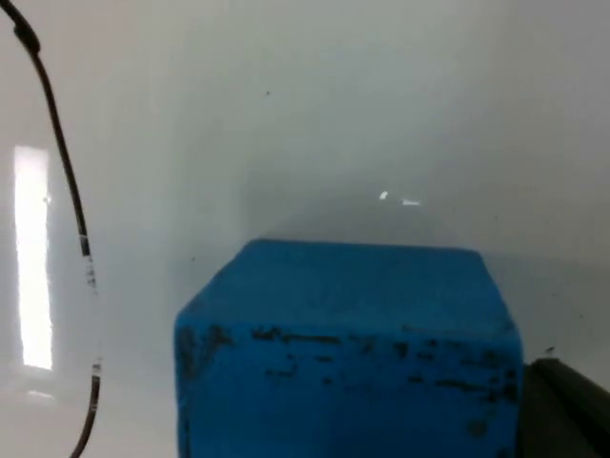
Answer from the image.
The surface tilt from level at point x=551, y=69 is 0°.
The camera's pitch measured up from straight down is 15°.
